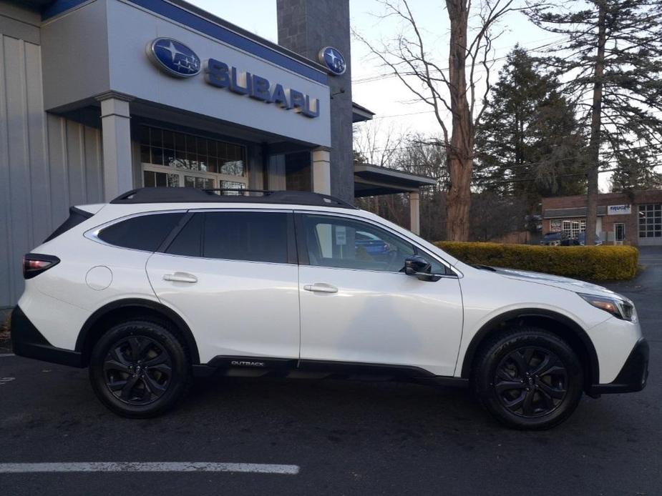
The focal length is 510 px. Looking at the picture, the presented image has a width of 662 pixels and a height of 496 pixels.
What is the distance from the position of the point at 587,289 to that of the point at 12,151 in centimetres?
865

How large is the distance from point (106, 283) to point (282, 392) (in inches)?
73.9

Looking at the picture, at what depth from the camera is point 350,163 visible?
1512 cm

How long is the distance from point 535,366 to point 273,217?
2.34 metres

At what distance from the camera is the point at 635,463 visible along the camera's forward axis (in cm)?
338

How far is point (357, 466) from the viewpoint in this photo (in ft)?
11.0

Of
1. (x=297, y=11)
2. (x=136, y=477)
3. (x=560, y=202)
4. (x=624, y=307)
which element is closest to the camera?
(x=136, y=477)

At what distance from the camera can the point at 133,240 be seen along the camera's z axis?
13.7ft

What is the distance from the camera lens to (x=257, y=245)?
13.5 ft

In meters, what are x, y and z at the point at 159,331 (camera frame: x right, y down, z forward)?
(-1.34, 0.66, 4.01)

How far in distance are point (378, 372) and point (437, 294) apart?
74 cm

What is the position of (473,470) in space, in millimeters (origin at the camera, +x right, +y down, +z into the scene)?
(914, 1431, 3293)

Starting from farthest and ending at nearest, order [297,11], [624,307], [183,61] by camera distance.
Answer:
1. [297,11]
2. [183,61]
3. [624,307]

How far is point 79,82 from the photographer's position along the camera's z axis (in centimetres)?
834

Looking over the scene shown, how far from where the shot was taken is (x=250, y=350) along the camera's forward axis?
3.96 metres

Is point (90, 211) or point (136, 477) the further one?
point (90, 211)

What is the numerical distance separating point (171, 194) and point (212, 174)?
28.0 feet

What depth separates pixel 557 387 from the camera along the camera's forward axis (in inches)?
151

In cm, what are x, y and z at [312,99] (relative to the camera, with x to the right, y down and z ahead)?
(-45, -357, 1235)

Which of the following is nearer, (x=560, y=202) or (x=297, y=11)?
(x=297, y=11)

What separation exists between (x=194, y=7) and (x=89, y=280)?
723 centimetres

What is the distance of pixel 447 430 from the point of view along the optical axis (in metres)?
3.94

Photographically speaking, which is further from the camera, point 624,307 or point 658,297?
point 658,297
